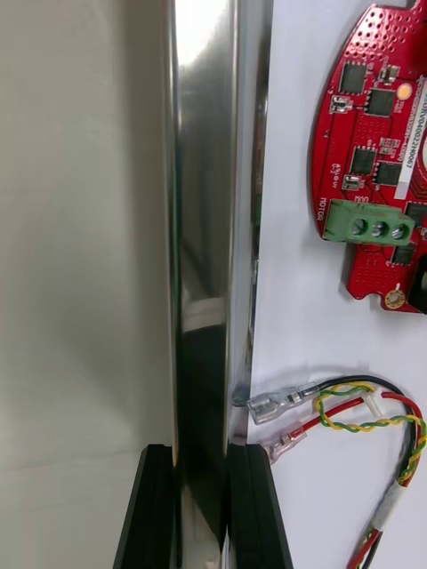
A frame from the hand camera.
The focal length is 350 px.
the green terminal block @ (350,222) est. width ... 13 millimetres
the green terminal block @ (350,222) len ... 27 millimetres
